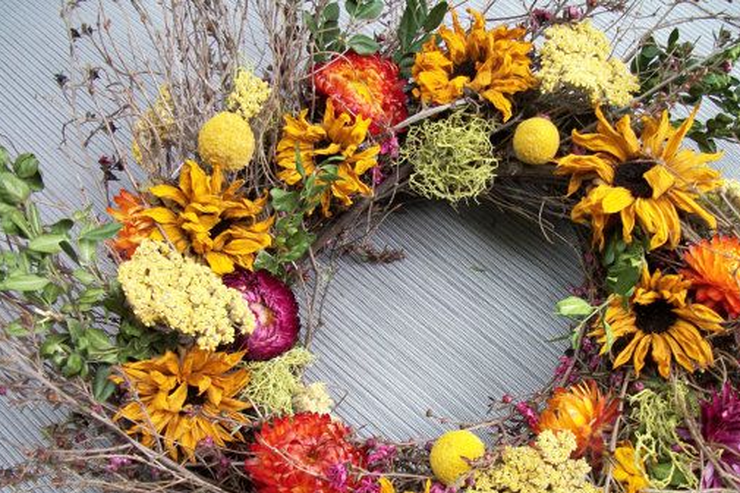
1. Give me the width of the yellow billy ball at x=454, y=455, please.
1.2 inches
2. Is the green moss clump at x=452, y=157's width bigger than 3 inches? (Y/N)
N
